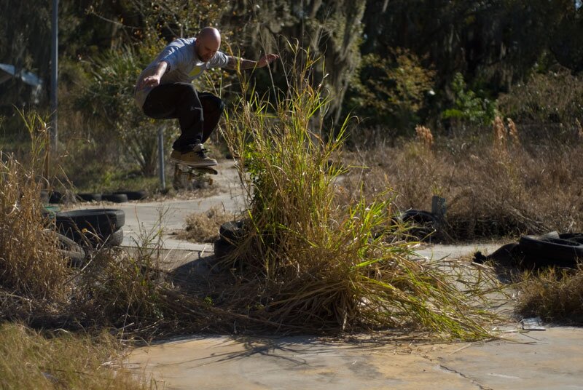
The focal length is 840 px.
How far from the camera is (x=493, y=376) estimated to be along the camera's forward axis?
5.65m

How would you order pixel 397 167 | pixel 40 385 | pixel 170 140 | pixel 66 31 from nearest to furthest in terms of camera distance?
pixel 40 385 → pixel 397 167 → pixel 170 140 → pixel 66 31

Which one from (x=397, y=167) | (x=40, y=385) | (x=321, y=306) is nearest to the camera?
(x=40, y=385)

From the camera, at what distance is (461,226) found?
11.6 metres

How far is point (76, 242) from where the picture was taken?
873 cm

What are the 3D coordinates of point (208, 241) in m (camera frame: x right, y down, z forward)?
(-1.03, 0.58, 10.41)

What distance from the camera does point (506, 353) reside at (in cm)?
630

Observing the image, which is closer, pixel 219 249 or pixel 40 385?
pixel 40 385

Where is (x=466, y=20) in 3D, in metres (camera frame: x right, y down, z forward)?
(6.31, -6.31, 30.41)

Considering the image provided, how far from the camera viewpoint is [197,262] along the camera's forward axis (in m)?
8.69

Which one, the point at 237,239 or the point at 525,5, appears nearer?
the point at 237,239

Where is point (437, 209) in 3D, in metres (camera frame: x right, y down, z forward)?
(1.98, 0.20, 11.42)

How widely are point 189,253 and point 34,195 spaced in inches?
76.3

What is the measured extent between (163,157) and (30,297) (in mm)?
10733

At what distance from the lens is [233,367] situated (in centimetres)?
597

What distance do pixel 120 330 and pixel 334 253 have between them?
1903mm

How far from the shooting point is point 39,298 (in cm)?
745

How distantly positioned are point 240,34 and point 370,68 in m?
10.4

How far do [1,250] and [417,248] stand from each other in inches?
176

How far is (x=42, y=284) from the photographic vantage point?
7.52 meters

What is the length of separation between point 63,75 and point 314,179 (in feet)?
78.2

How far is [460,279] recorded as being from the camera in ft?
26.3
